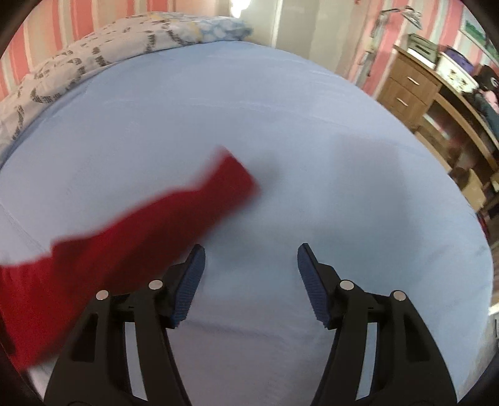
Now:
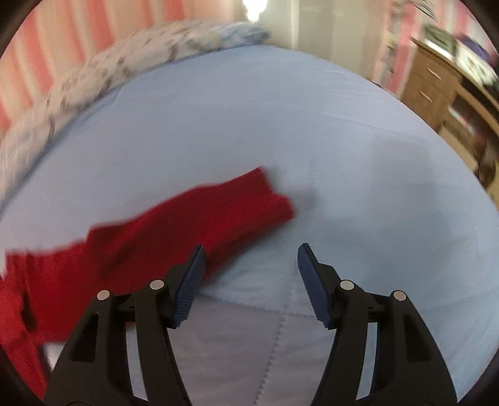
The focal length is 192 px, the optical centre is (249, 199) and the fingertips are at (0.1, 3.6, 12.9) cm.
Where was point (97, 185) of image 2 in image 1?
[63, 189]
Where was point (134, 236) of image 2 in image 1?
[105, 247]
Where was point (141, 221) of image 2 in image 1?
[113, 231]
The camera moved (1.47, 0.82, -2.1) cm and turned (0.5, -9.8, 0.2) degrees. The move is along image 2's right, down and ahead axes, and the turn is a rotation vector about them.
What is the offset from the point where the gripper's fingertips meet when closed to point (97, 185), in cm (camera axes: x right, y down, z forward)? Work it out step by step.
In image 1: (63, 189)
Lens distortion: too large to triangulate
Depth ≈ 19.6 cm
Right of the camera ≈ -20.1 cm
Down from the camera ≈ -1.9 cm
Offset = (right, down, depth) - fingertips = (-20.1, -1.9, 19.6) - (0.1, 3.6, 12.9) = (-20.2, -5.5, 6.7) cm
Would closing now pinch that exact spot? no
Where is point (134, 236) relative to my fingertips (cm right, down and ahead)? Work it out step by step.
In image 1: (105, 247)
Lens distortion: too large to triangulate
Depth ≈ 13.7 cm
Right of the camera ≈ -9.6 cm
Down from the camera ≈ 3.1 cm
Offset = (right, down, depth) - fingertips = (-9.6, 3.1, 13.7) - (0.1, 3.6, 12.9) = (-9.7, -0.5, 0.8) cm
Would closing now pinch that exact spot? no
